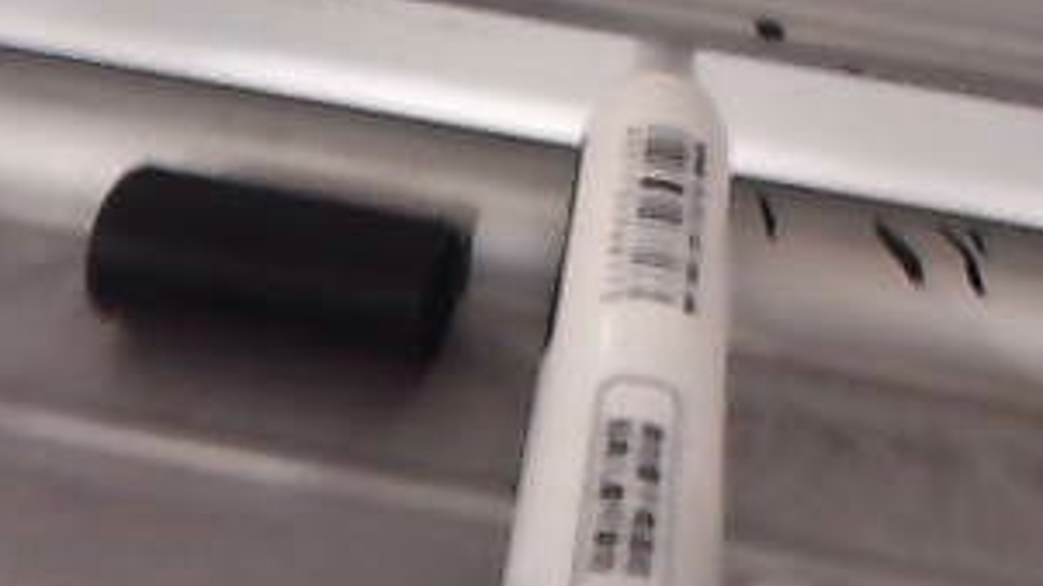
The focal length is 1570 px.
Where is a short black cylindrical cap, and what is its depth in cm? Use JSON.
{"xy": [358, 275], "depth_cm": 14.6}
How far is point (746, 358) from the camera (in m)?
0.153
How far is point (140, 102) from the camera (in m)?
0.166
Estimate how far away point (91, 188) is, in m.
0.161
